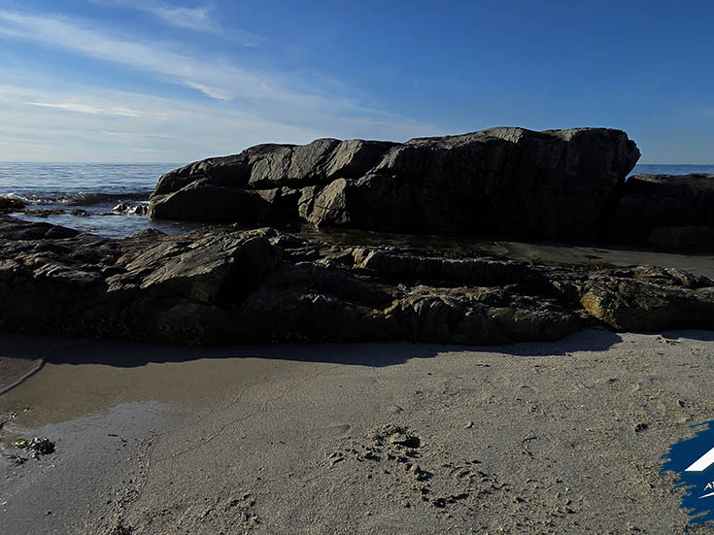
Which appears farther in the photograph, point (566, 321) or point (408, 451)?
point (566, 321)

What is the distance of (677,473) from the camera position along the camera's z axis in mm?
3759

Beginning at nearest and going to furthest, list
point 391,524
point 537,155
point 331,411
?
point 391,524, point 331,411, point 537,155

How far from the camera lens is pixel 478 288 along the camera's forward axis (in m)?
7.36

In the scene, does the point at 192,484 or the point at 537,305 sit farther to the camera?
the point at 537,305

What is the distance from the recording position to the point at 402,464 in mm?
3703

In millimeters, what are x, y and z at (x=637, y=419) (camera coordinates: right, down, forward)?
(2147, 1188, 4468)

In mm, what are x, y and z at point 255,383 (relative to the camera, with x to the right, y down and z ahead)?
(-1019, 1155, 5164)

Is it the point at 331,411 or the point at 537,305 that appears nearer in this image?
the point at 331,411

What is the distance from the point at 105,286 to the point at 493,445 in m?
5.05

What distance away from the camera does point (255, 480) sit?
11.4ft

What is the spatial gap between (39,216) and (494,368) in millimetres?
22478

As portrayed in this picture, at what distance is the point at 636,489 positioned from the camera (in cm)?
355

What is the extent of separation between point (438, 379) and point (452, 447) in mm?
1301

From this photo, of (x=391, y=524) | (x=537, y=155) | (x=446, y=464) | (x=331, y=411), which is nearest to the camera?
(x=391, y=524)

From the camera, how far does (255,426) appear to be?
4239 millimetres

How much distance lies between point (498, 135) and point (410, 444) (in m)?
17.5

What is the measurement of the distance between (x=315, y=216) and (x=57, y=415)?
53.2 feet

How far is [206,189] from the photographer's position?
2154 centimetres

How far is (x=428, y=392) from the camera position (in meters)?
4.92

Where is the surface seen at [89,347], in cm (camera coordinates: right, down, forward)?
(-322, 96, 595)

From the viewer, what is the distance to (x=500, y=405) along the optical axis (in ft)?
15.3

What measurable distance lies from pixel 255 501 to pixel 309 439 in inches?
33.3
